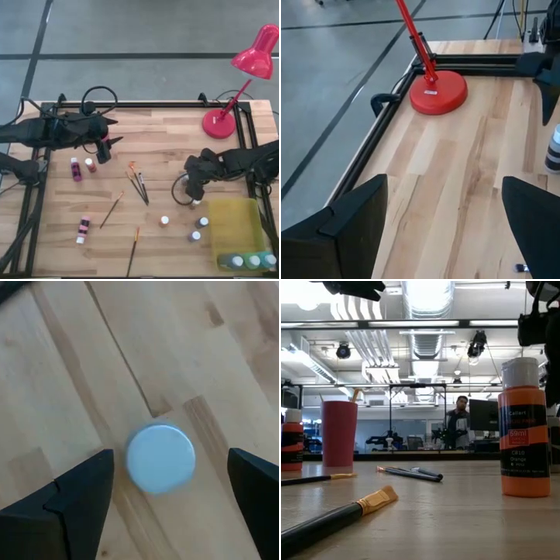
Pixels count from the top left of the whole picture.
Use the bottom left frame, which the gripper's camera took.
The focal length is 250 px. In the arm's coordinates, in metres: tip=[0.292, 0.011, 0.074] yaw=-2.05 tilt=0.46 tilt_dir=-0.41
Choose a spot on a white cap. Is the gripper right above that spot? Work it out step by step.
White cap: at (160, 458)
Where the gripper would land: (177, 461)
Gap right in the picture ≈ -0.007 m
Gap up in the picture ≈ 0.003 m
Picture right, in the arm's axes = (cos(yaw), sin(yaw)) = (cos(-2.05), sin(-2.05)) = (-0.461, -0.887)
Picture up, in the arm's axes = (-sin(yaw), cos(yaw)) = (0.887, -0.461)
Move = gap right × picture right + gap up × picture up = -0.007 × (-0.461, -0.887) + 0.003 × (0.887, -0.461) = (0.006, 0.005) m
Target = tip + move = (0.292, 0.011) + (0.006, 0.005) = (0.298, 0.016) m
Distance to move = √(0.006² + 0.005²) = 0.008 m
Lined up (within 0.02 m)? 0.008 < 0.02, so yes
